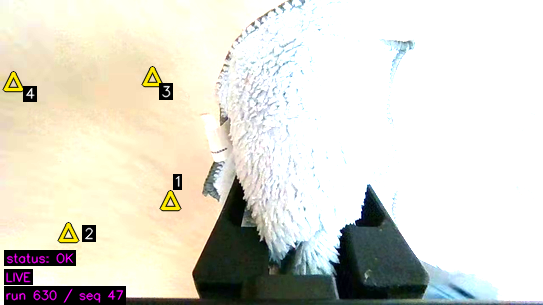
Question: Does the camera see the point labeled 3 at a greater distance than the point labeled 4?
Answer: Yes.

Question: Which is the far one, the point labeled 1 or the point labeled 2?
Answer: The point labeled 1.

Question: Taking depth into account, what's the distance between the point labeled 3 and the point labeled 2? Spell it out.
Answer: Sixteen centimetres.

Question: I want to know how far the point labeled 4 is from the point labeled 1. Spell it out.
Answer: Sixteen centimetres.

